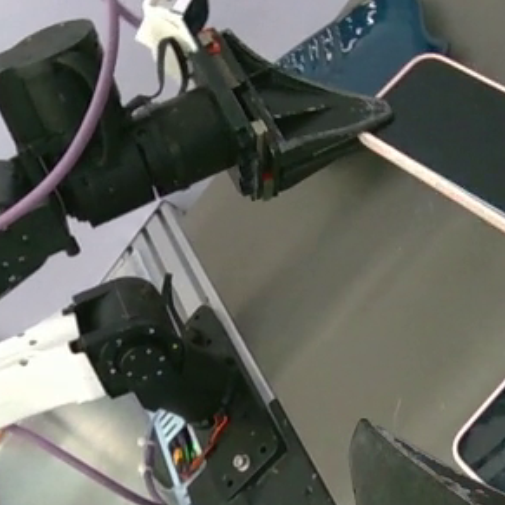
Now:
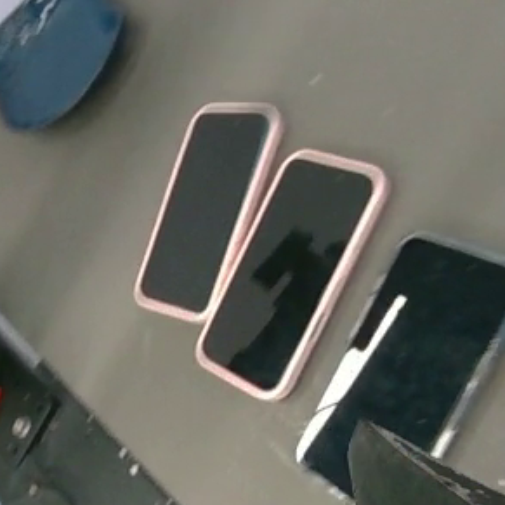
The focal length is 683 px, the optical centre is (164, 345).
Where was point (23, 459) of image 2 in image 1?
[236, 494]
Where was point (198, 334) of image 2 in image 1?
[455, 432]
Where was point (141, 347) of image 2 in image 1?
[386, 420]
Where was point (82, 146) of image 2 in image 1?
[366, 184]
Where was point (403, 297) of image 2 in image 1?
out of view
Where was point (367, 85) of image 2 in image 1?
out of view
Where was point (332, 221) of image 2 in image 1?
out of view
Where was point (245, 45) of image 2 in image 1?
out of view
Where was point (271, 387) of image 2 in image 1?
out of view
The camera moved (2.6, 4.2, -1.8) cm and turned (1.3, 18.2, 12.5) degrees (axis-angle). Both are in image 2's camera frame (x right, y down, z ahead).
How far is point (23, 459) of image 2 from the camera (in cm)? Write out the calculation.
Match in image 1: (236, 494)
Lens distortion: small
Without the rotation = (236, 494) rotated by (-1.3, -18.2, -12.5) degrees = (51, 516)
Parallax in y = 516 - 459 = 57 px
Pixels from centre = 516 - 345 = 171 px
Depth = (focal length · move down - pixels from centre · move ahead) / parallax = (683 · 4.2 - 171 · (-1.8)) / 57 = (2868.6 - (-307.8)) / 57 = 3176.4 / 57 = 55.7 cm
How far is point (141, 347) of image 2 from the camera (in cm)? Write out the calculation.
Match in image 1: (386, 420)
Lens distortion: small
Without the rotation = (386, 420) rotated by (-1.3, -18.2, -12.5) degrees = (175, 407)
Parallax in y = 407 - 347 = 60 px
Pixels from centre = 407 - 345 = 62 px
Depth = (focal length · move down - pixels from centre · move ahead) / parallax = (683 · 4.2 - 62 · (-1.8)) / 60 = (2868.6 - (-111.6)) / 60 = 2980.2 / 60 = 49.7 cm
